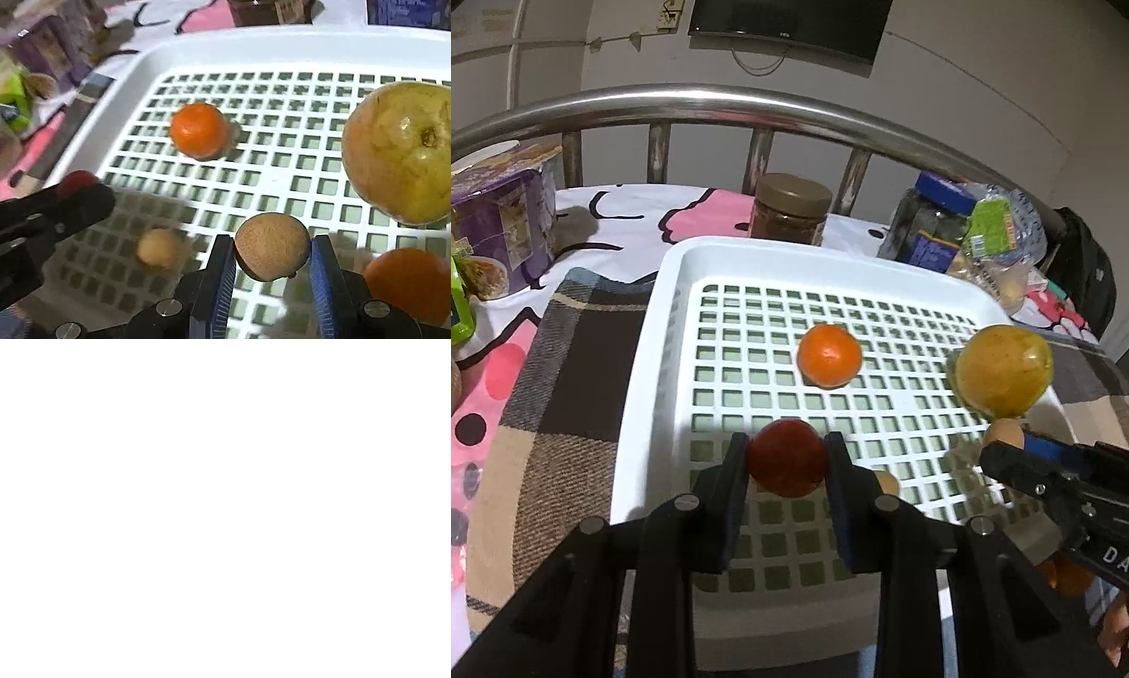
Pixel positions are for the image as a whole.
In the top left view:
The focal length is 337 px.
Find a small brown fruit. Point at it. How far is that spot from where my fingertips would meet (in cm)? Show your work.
Where the fingertips would meet: pixel (271, 250), depth ≈ 12.9 cm
Small brown fruit: pixel (272, 244), depth ≈ 11.2 cm
Ahead = object depth − fingertip depth = 11.2 − 12.9 = -1.7 cm
Right of the fingertips ≈ 0.0 cm
Down from the fingertips ≈ -0.7 cm
Total distance = √(ahead² + right² + down²) = √((-1.7)² + 0.0² + (-0.7)²) = 1.8 cm
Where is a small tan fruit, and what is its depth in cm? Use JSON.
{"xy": [161, 247], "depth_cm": 16.2}
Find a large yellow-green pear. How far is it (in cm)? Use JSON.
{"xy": [416, 151], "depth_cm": 11.7}
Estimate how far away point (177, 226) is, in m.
0.193
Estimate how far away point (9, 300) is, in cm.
8.2
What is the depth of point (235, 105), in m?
0.248
